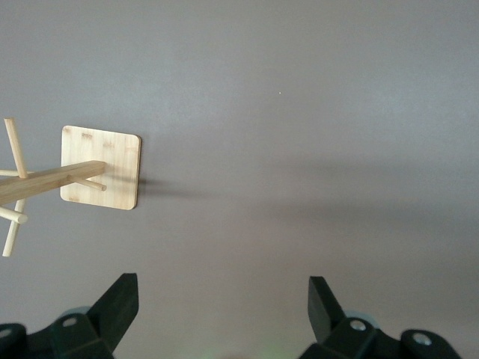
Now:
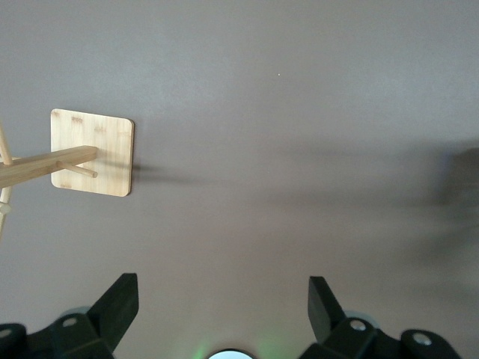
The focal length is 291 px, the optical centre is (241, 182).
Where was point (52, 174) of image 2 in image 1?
[62, 188]
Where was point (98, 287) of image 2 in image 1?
hidden
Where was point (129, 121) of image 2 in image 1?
[136, 137]
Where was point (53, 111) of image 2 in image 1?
[64, 127]
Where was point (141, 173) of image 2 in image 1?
[147, 187]
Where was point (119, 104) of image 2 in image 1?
[127, 121]
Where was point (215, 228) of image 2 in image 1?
[218, 241]
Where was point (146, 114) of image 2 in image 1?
[153, 130]
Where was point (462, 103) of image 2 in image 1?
[458, 119]
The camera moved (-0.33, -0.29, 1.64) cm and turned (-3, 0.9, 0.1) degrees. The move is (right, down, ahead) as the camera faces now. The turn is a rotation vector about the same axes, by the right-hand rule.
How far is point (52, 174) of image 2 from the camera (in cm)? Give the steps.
In image 1: (62, 188)
Lens distortion: small
Without the rotation = (62, 188) rotated by (3, -0.9, -0.1) degrees = (56, 173)
Parallax in x = 56 − 52 = 4 px, too small to triangulate
Depth by eye ≈ 59.3 cm
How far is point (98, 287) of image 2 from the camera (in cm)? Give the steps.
In image 1: hidden, so can't triangulate
Depth by eye ≈ 66.2 cm
